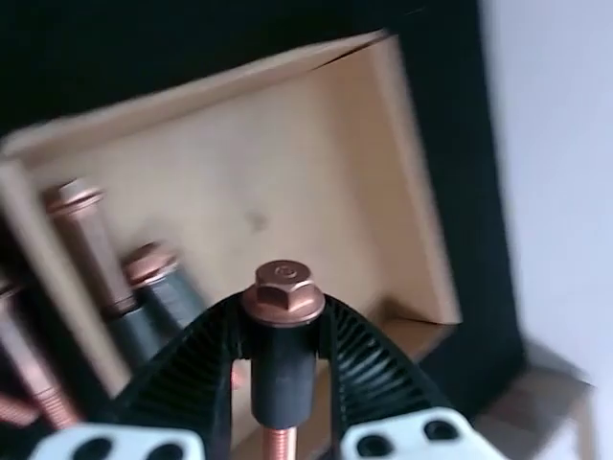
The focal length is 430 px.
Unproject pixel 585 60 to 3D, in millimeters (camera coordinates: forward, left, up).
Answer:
(281, -174, 110)

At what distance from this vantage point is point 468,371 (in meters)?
0.319

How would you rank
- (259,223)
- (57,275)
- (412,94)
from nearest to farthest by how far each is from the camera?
1. (57,275)
2. (259,223)
3. (412,94)

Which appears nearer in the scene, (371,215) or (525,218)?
(371,215)

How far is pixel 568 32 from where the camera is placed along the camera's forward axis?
282mm

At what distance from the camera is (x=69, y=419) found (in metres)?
0.167

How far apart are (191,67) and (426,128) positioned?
15.6cm

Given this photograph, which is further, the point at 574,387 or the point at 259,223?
the point at 574,387

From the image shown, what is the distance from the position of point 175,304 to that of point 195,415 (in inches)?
4.49

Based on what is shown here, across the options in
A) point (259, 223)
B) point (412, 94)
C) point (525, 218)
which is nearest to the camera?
point (259, 223)

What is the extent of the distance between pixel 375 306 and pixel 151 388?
184 millimetres

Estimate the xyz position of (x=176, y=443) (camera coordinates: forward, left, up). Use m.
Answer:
(0.074, 0.024, -0.036)

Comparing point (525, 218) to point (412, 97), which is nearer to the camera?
point (412, 97)

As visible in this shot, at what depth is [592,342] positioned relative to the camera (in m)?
0.335

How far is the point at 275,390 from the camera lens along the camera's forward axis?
0.120 m

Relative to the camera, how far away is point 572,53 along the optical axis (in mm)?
285

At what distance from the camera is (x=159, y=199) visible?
0.596 ft

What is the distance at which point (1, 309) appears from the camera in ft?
0.498

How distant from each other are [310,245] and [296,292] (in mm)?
117

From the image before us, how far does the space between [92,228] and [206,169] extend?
0.053 m

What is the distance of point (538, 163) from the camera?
1.074ft

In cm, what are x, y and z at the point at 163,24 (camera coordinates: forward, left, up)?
(18.3, 6.5, 8.7)

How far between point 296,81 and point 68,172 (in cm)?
11.3
